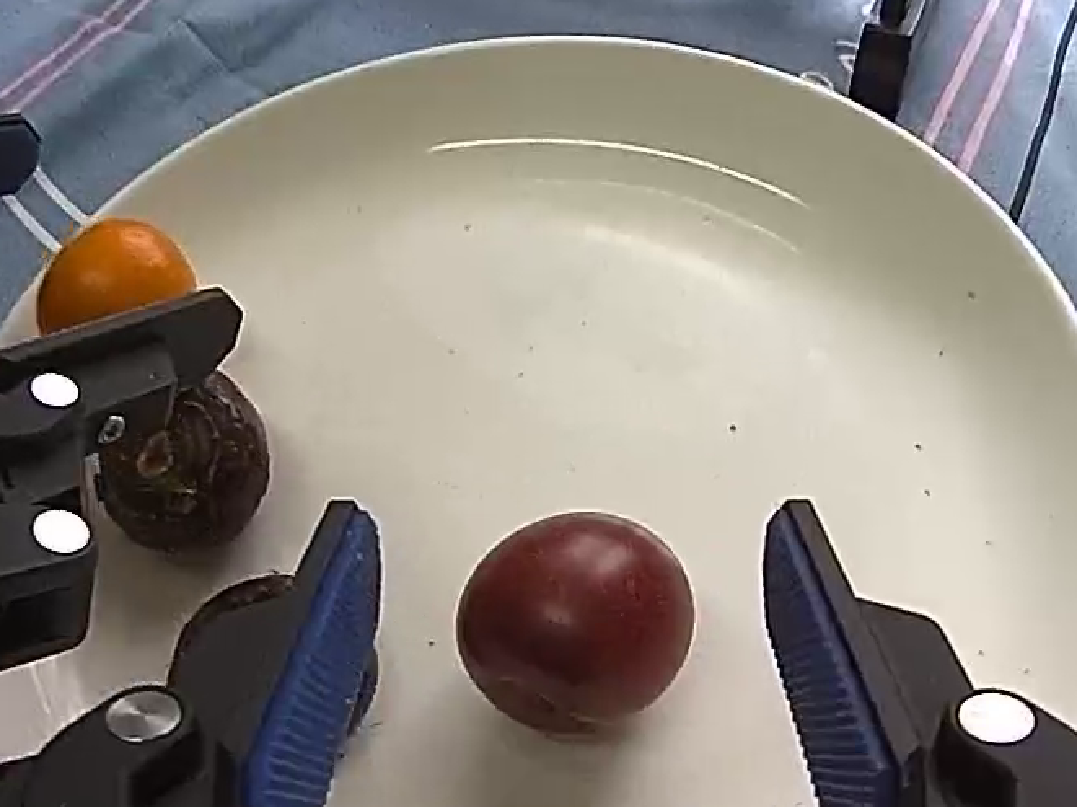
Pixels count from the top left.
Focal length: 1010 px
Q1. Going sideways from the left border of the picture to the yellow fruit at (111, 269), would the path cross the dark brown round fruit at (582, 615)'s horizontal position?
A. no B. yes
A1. A. no

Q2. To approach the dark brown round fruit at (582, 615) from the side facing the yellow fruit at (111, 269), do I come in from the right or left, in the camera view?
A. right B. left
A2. B. left

